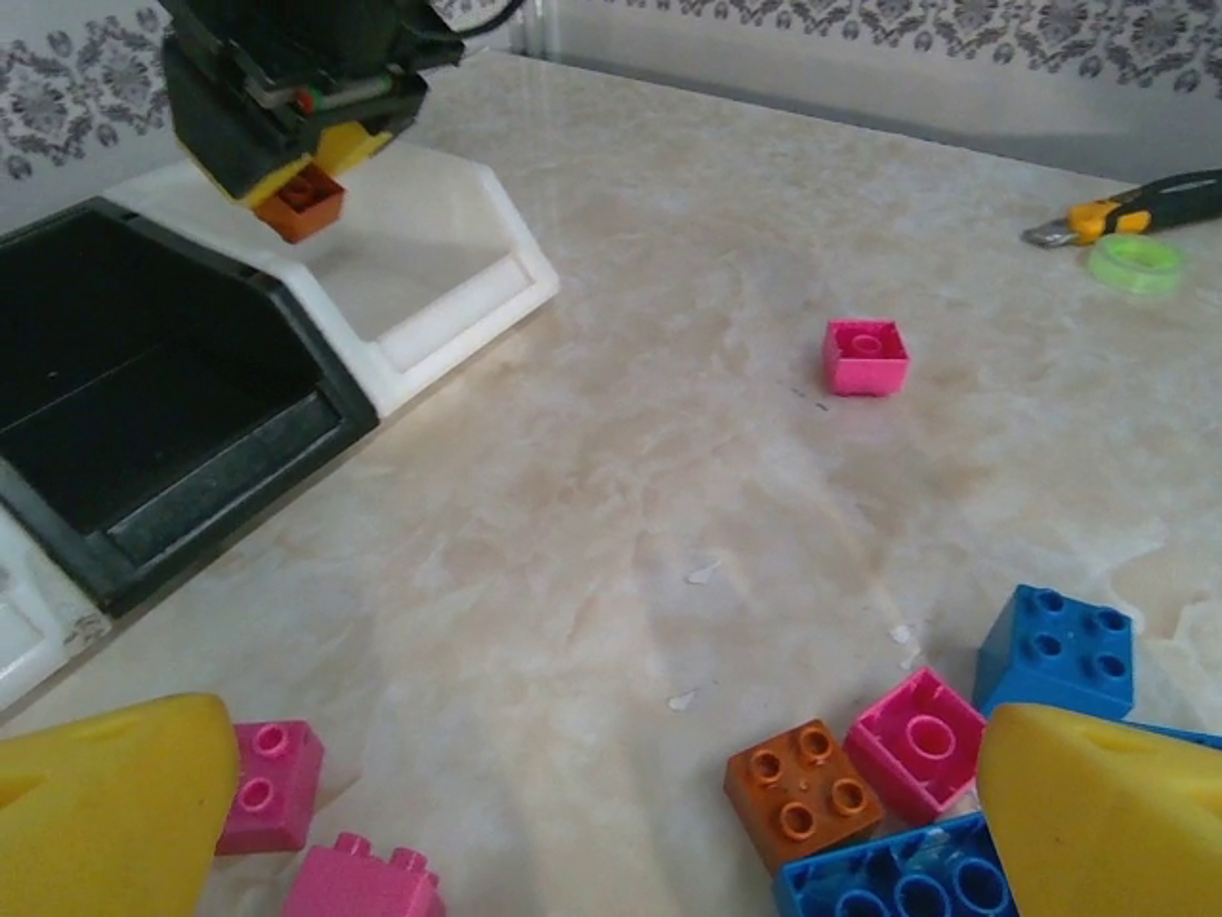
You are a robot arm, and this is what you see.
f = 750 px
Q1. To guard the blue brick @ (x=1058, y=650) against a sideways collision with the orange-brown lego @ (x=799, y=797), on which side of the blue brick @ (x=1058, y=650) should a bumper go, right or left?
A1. left

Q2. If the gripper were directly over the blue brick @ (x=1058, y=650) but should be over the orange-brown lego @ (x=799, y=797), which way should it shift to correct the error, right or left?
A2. left

